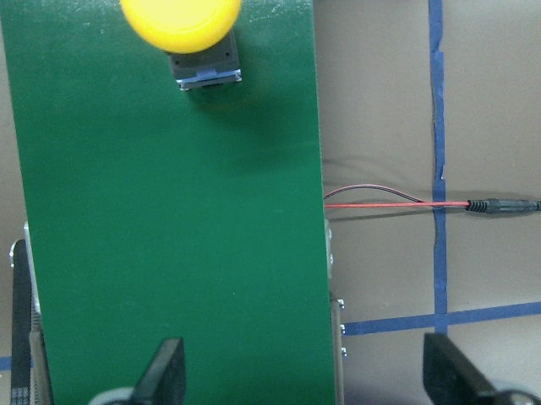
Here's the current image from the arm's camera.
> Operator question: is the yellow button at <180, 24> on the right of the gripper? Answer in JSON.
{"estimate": false}
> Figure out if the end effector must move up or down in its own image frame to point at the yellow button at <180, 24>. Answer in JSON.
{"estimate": "up"}
